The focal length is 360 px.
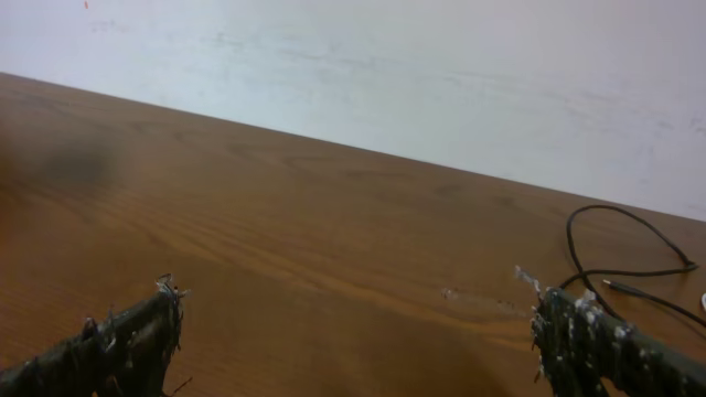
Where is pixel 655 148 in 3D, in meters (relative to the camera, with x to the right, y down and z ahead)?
(0.443, -0.070, 0.512)

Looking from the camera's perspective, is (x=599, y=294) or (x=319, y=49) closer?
(x=599, y=294)

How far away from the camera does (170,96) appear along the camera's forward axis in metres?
0.70

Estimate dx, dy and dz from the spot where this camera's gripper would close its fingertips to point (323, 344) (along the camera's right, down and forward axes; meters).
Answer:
(-0.020, 0.083, 0.189)

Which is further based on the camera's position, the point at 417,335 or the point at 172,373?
the point at 417,335

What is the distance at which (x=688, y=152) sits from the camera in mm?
504

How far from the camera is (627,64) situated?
47.5 centimetres

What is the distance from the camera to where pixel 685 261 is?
430mm

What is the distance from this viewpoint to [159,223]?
1.293ft

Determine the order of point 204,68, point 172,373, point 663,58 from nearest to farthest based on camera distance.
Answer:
point 172,373, point 663,58, point 204,68

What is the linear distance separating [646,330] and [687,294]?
0.327 feet

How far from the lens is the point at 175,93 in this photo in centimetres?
69.1

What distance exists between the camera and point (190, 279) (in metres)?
0.33

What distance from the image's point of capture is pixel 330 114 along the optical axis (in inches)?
24.60

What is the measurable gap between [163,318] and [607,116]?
61.0 centimetres

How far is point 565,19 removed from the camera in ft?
1.54

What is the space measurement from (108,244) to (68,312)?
87 mm

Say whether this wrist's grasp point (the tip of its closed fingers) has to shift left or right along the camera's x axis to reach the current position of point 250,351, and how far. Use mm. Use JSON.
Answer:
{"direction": "left", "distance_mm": 75}

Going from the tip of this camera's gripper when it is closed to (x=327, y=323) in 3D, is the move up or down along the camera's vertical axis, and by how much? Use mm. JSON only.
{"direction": "down", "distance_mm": 72}

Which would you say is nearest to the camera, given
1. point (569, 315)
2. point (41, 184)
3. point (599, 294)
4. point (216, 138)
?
point (569, 315)

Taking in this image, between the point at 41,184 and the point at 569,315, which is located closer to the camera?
the point at 569,315

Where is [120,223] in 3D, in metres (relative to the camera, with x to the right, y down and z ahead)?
(-0.250, 0.029, 0.387)

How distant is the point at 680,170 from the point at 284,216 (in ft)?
1.88

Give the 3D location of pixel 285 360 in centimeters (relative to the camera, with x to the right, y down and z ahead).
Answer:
(-4.9, 12.3, 26.8)

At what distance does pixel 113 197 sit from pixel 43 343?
206 mm

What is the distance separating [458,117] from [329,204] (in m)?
0.26

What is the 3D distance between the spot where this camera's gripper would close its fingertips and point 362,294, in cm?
24.5
